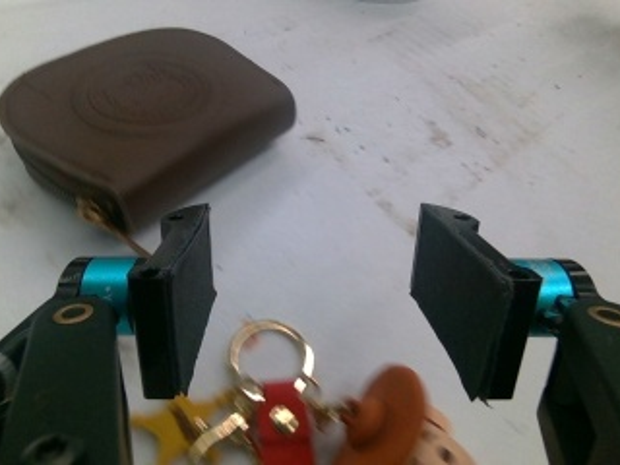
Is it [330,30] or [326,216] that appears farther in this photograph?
[330,30]

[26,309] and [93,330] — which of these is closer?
[93,330]

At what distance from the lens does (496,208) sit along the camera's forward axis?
0.226m

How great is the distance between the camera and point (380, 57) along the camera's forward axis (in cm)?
28.2

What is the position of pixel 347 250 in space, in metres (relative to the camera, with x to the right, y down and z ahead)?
(0.016, 0.008, 0.186)

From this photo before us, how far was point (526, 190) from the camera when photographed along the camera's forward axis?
0.240 m

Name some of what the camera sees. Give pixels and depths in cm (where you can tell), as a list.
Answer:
- key ring [268,347]
- brown leather pouch [142,117]: 15.7 cm

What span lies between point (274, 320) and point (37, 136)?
10.8 centimetres

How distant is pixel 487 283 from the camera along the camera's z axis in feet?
0.263

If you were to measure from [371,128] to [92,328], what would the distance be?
0.656ft

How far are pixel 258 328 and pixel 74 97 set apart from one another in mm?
114

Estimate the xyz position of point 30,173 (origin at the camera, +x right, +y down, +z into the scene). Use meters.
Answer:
(-0.109, -0.023, 0.155)

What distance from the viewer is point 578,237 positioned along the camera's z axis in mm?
229

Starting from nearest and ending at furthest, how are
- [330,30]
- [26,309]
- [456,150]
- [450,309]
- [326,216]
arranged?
[450,309] < [26,309] < [326,216] < [456,150] < [330,30]

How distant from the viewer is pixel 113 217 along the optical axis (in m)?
0.137

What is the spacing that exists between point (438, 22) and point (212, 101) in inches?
9.29

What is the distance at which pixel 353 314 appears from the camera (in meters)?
0.169

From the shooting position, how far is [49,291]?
14.2 cm
